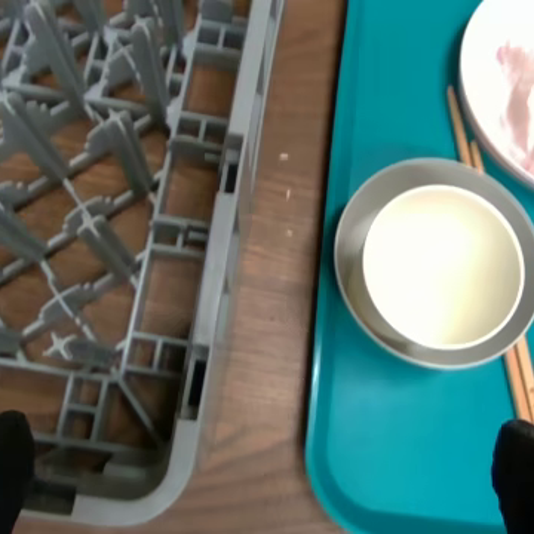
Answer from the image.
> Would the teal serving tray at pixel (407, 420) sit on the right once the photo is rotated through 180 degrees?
No.
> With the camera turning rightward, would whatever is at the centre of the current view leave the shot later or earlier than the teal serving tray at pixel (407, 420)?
Earlier.
